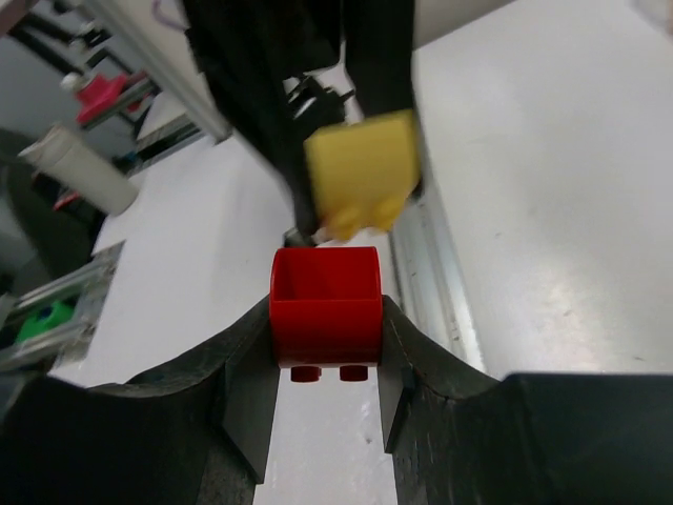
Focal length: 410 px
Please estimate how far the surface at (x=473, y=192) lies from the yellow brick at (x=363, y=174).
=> 36.1 cm.
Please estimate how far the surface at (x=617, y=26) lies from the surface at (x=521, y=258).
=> 34.0 cm.
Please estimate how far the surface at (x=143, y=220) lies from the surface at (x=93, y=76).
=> 81.9 cm.
